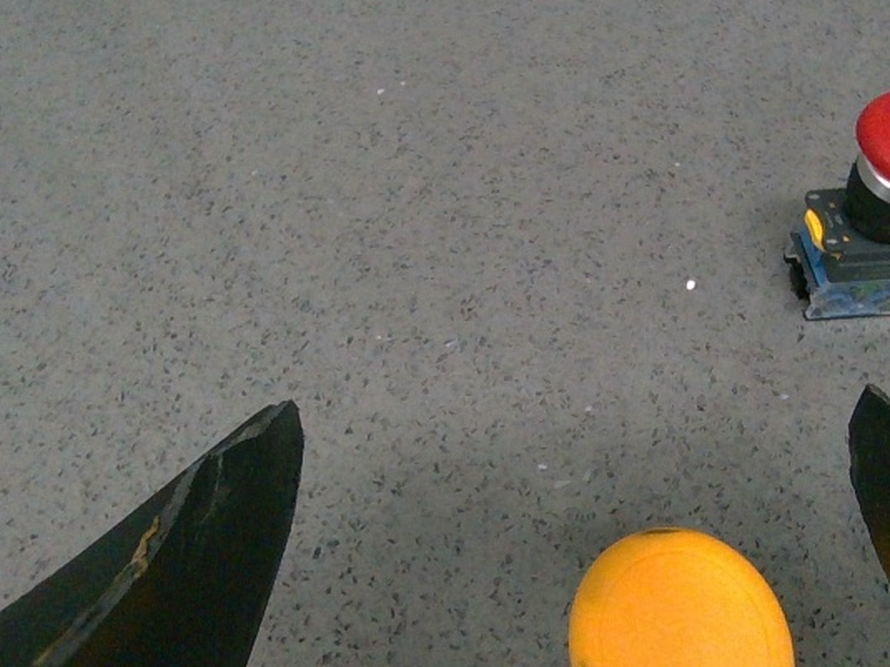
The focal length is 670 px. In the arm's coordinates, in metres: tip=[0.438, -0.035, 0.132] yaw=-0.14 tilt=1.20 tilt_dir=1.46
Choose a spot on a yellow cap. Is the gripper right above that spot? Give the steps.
Yellow cap: at (672, 599)
Going straight down, the gripper lands at: (550, 590)
Error right in the picture ≈ 0.019 m
Error up in the picture ≈ -0.020 m
Picture right, in the arm's axes = (cos(yaw), sin(yaw)) = (cos(-0.14), sin(-0.14)) = (0.990, -0.140)
Picture up, in the arm's axes = (-sin(yaw), cos(yaw)) = (0.140, 0.990)
Move = error right × picture right + error up × picture up = 0.019 × (0.990, -0.140) + (-0.020) × (0.140, 0.990) = (0.016, -0.022) m
New position = tip + move = (0.438, -0.035) + (0.016, -0.022) = (0.454, -0.057) m
Length of the move = √(0.016² + (-0.022)²) = 0.027 m
Lined up (within 0.02 m)? 0.027 ≥ 0.02, so no
